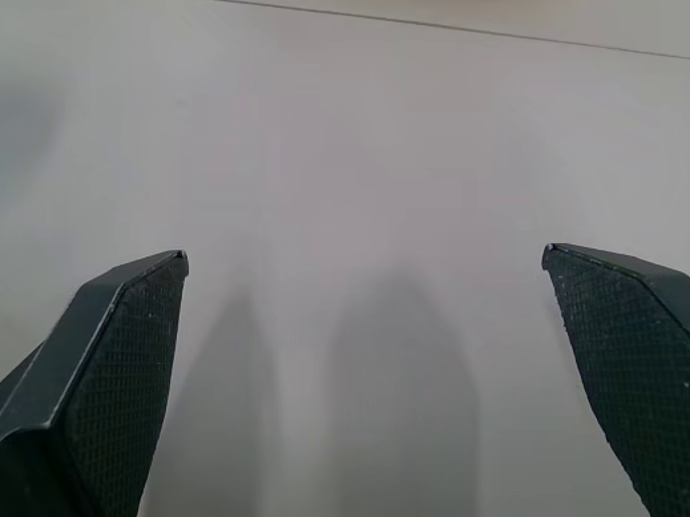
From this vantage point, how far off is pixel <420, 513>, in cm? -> 10cm.
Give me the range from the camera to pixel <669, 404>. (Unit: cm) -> 7cm.
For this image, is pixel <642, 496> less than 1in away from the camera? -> No.
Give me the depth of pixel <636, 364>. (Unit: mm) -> 76mm.
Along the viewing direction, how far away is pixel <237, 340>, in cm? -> 12cm.
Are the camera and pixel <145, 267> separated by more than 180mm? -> No.
